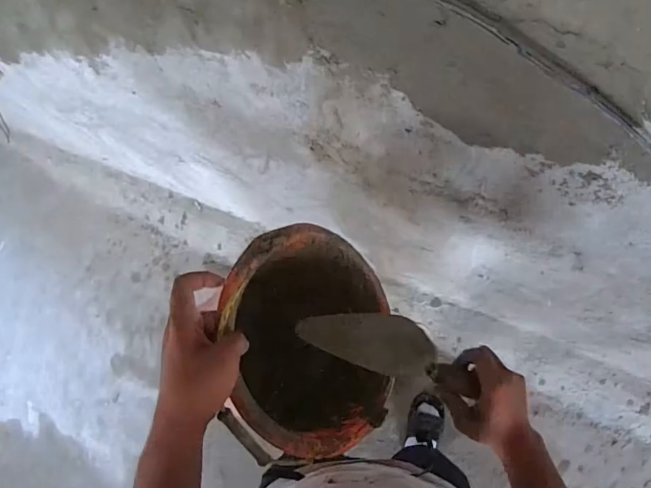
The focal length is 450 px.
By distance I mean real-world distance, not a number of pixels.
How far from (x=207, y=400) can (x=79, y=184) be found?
168.0 centimetres

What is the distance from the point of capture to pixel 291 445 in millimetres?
455

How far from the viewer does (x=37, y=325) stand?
1.54 metres

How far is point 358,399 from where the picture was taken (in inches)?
22.23

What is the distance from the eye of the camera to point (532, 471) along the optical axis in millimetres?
431

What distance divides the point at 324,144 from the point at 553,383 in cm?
114.3

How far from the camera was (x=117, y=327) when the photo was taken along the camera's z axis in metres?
1.54

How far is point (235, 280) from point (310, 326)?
102mm

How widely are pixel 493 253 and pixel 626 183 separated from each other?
15.27 inches

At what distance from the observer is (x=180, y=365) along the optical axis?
1.229 feet

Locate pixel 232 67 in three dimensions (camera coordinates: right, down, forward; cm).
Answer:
(-12.4, -23.7, 55.4)

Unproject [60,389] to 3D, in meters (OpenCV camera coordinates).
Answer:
(-1.057, 0.568, 1.467)

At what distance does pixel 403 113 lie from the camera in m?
0.48

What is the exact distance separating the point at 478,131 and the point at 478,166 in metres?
0.07

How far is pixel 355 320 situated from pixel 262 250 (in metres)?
0.13

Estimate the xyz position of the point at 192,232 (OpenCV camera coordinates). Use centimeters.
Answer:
(-49.6, -4.6, 160.4)

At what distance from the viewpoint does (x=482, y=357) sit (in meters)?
0.50

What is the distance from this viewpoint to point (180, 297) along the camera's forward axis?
0.40 meters
